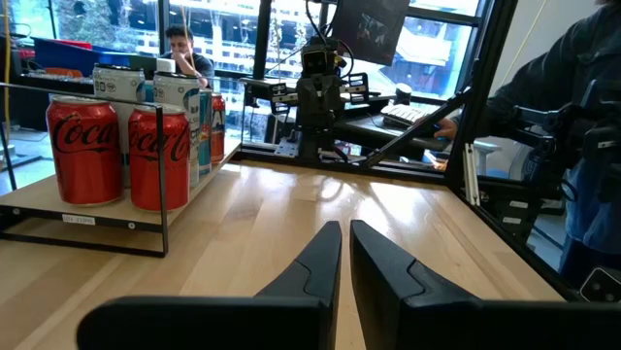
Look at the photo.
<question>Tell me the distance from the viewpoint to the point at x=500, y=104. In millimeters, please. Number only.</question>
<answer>795</answer>
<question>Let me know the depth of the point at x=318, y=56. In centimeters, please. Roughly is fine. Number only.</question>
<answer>58</answer>
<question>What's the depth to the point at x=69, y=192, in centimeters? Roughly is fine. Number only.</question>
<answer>35</answer>
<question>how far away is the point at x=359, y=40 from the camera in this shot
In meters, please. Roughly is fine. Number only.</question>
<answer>1.15</answer>
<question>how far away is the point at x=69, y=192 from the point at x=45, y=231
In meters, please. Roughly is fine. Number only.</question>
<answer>0.08</answer>
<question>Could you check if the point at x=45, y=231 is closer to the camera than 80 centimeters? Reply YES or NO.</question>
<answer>YES.</answer>
